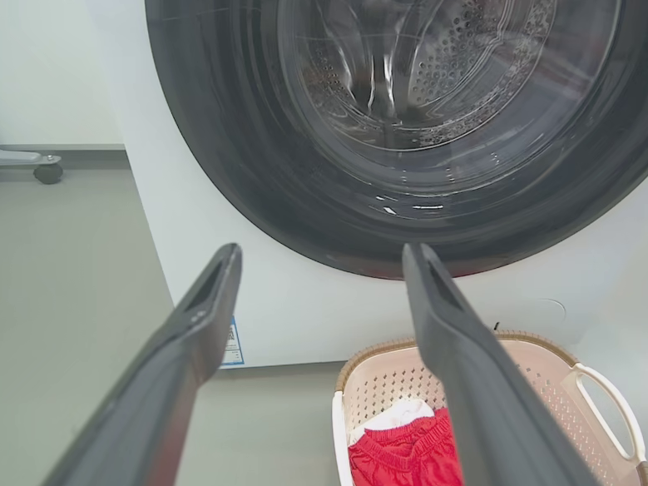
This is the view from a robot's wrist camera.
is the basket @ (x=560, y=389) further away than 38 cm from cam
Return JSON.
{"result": true}
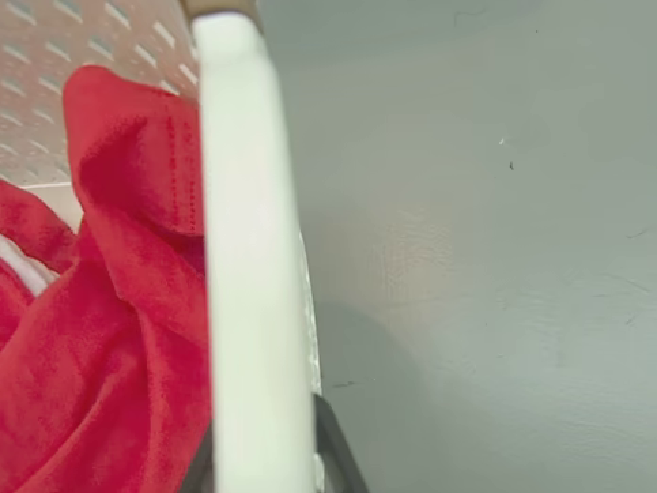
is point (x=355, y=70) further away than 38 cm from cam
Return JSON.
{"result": false}
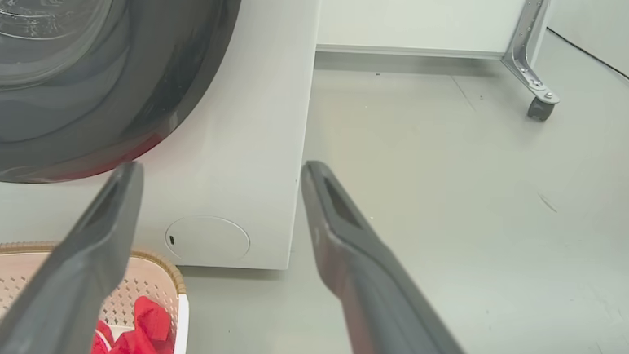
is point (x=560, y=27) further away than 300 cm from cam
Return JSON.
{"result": false}
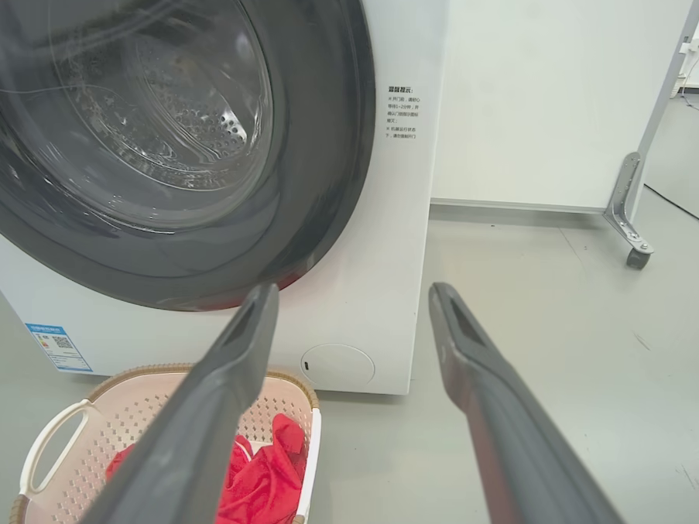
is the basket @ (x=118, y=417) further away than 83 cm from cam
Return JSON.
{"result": false}
